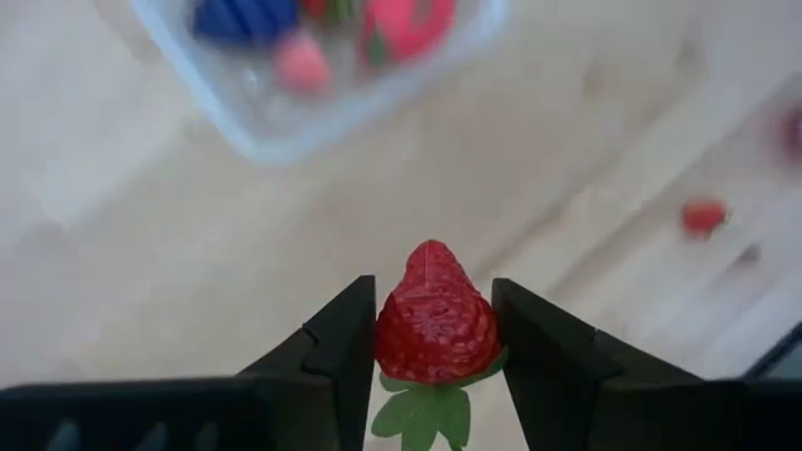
The real-world width of the pink fruit at column 298, row 60 is close to 1 in.
Checking the red toy strawberry at column 439, row 346 against the pink fruit at column 298, row 60, the farther from the camera turns out to be the pink fruit.
The distance of the pink fruit at column 298, row 60 from the red toy strawberry at column 439, row 346 is about 8 in.
